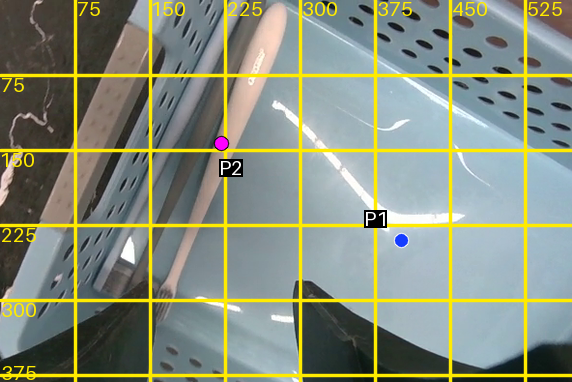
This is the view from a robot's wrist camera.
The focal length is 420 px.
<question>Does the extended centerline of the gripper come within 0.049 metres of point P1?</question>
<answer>no</answer>
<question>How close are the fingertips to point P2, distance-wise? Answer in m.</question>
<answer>approx. 0.101 metres</answer>
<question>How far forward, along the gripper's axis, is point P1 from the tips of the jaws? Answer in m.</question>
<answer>approx. 0.068 metres</answer>
